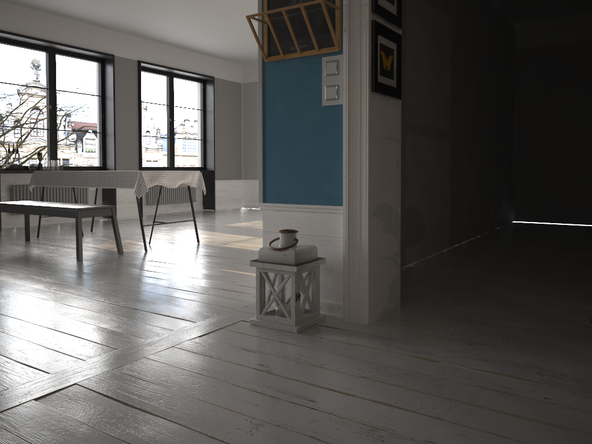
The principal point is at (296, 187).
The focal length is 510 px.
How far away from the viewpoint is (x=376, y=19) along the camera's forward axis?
2.61 m

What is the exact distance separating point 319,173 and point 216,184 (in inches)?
299

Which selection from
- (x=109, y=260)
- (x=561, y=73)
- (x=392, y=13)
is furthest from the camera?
(x=561, y=73)

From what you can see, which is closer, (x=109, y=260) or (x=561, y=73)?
(x=109, y=260)

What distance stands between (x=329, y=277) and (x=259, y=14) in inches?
57.2

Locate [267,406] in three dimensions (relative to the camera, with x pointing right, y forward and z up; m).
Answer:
(-0.10, 1.70, -0.73)

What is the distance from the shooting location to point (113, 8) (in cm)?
697

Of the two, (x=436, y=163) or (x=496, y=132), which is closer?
(x=436, y=163)

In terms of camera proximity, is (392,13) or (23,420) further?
(392,13)

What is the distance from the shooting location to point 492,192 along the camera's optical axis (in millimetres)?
6615

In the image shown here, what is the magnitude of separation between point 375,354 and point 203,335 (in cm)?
82

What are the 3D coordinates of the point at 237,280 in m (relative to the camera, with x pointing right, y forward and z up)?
(-0.42, 3.66, -0.67)

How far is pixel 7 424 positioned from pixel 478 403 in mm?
1510

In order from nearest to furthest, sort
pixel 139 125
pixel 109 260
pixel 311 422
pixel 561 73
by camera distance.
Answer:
1. pixel 311 422
2. pixel 109 260
3. pixel 561 73
4. pixel 139 125

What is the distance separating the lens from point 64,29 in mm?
7434

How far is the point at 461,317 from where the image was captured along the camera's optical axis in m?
2.73

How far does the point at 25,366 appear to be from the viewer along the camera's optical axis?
2.05 metres

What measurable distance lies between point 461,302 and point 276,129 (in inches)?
58.6

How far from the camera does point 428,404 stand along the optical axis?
1700 millimetres

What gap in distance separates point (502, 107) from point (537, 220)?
190cm

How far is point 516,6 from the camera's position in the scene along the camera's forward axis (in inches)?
273

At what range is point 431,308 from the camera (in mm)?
2898

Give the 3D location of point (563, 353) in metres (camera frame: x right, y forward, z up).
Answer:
(1.14, 2.18, -0.71)
